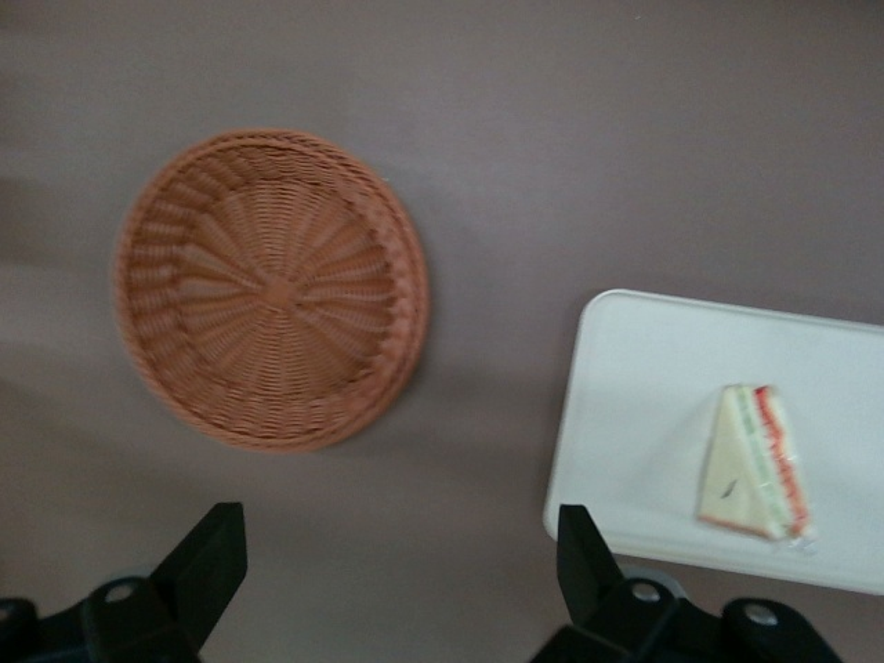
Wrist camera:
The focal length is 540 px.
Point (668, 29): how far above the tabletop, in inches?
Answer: 0 inches
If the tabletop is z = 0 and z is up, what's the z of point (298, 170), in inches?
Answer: 1 inch
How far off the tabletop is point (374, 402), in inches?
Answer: 2 inches
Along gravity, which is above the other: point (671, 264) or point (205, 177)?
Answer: point (205, 177)
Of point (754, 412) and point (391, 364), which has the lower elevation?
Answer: point (754, 412)
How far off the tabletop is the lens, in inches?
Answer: 21 inches
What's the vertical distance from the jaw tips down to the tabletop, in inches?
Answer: 15 inches
